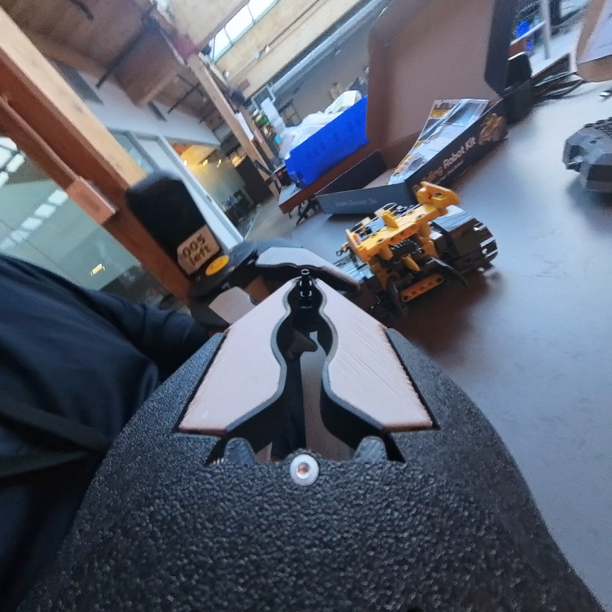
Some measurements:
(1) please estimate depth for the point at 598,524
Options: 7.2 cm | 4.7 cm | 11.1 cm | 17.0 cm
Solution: 11.1 cm
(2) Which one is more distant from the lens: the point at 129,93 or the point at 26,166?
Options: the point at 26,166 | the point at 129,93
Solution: the point at 129,93
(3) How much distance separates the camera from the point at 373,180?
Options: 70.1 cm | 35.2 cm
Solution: 70.1 cm
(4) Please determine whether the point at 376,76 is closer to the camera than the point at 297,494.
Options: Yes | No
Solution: No
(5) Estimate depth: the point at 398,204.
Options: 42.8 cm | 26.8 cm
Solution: 42.8 cm
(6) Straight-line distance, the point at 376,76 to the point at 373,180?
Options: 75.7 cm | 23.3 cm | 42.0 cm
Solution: 23.3 cm
